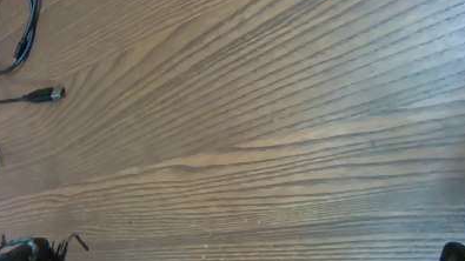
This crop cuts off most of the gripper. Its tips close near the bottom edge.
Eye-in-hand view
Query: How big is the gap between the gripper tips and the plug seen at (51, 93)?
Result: 42.3 cm
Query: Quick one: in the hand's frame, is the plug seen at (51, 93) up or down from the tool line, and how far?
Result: down by 8.3 cm
